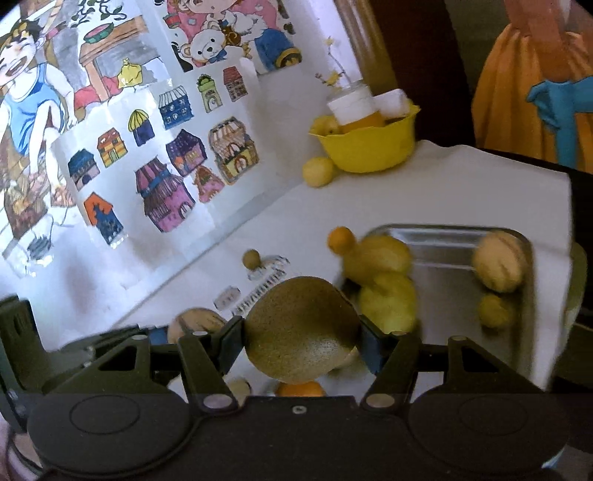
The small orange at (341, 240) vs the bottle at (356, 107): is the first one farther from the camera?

no

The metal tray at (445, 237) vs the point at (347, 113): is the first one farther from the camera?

no

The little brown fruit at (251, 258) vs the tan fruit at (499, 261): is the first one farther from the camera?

yes

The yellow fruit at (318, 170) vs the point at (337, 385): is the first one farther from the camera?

yes

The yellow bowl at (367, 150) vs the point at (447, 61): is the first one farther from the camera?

no

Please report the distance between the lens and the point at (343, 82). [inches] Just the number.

18.3

